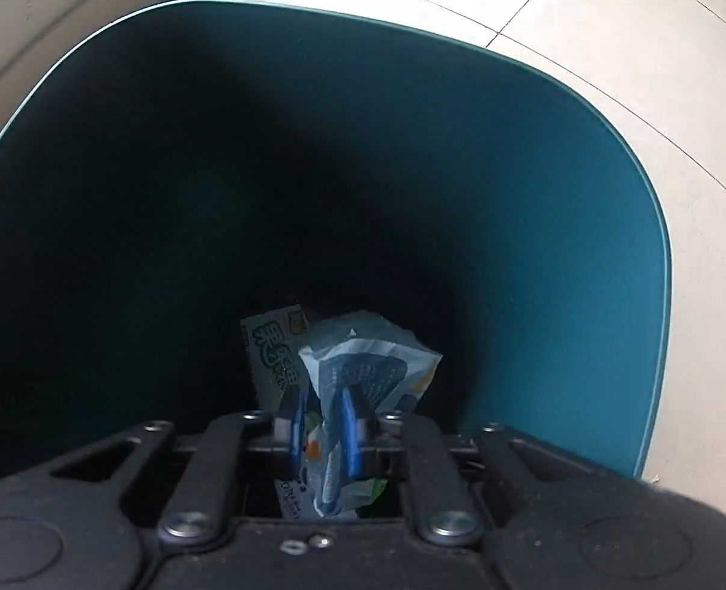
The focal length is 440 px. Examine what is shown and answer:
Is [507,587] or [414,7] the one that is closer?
[507,587]

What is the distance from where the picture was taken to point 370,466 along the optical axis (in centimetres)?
9.6

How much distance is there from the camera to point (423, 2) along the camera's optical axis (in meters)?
0.455

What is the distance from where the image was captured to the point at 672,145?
40.7cm

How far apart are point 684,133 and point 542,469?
0.540m

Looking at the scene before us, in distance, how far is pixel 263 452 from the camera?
0.092 m

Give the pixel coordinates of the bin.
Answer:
[601,254]

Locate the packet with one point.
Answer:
(367,368)

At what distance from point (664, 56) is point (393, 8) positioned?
0.394 m

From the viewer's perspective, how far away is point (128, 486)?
62mm

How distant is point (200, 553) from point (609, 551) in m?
0.057

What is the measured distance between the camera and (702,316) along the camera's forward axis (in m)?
0.345

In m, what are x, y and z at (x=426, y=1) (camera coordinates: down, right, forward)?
(-0.352, 0.085, 0.456)

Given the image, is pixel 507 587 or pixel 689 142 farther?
pixel 689 142

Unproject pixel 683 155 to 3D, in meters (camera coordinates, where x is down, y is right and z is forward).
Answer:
(-0.158, 0.376, 0.403)

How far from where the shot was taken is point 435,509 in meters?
0.063

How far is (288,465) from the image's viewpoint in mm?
95

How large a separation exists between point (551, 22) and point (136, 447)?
24.04 inches

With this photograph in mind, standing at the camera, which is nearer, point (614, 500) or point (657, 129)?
point (614, 500)
